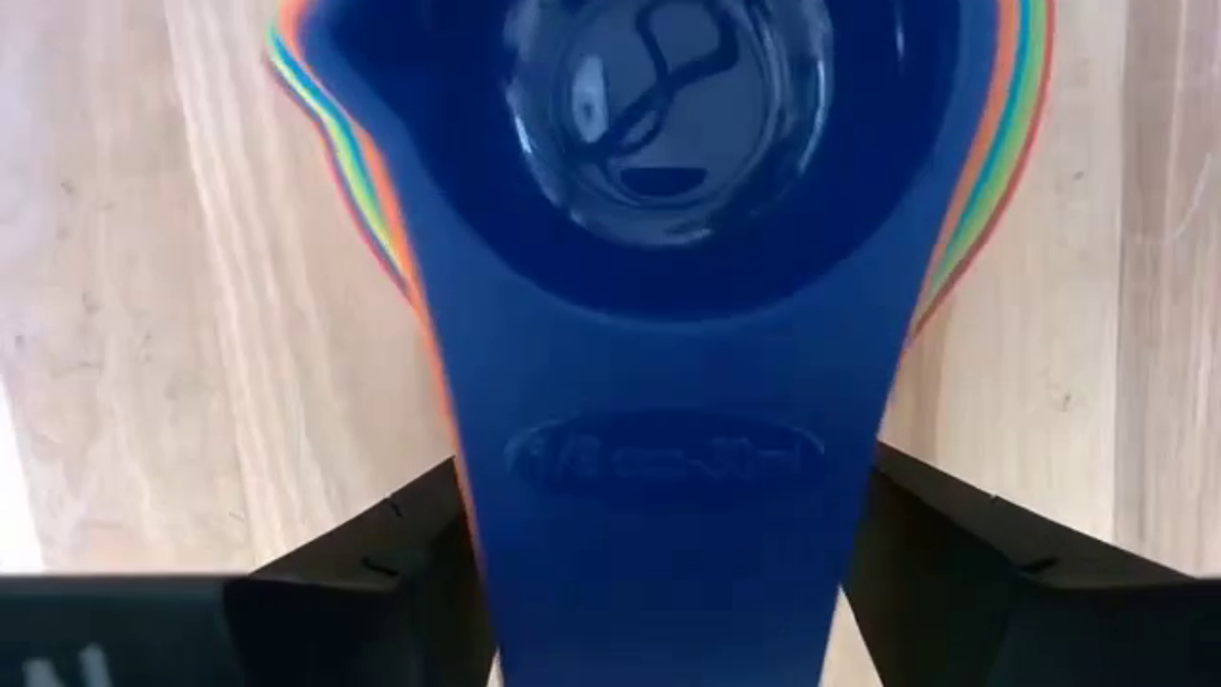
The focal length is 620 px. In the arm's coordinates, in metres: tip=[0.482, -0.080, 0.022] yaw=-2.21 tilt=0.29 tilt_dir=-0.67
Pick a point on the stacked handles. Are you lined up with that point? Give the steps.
Stacked handles: at (668, 478)
Spot straight below the gripper: (672, 458)
Offset right in the picture ≈ -0.005 m
Offset up in the picture ≈ 0.008 m (measured in the arm's xy plane; from this camera angle, the point appears below the landing spot)
Picture right, in the arm's axes = (cos(yaw), sin(yaw)) = (cos(-2.21), sin(-2.21)) = (-0.597, -0.803)
Picture up, in the arm's axes = (-sin(yaw), cos(yaw)) = (0.803, -0.597)
Move = offset right * picture right + offset up * picture up = -0.005 * (-0.597, -0.803) + 0.008 * (0.803, -0.597) = (0.009, -0.001) m
Target = tip + move = (0.482, -0.080) + (0.009, -0.001) = (0.491, -0.081) m
Distance to move = sqrt(0.009^2 + (-0.001)^2) = 0.009 m
Lined up (within 0.02 m)? 0.009 < 0.02, so yes
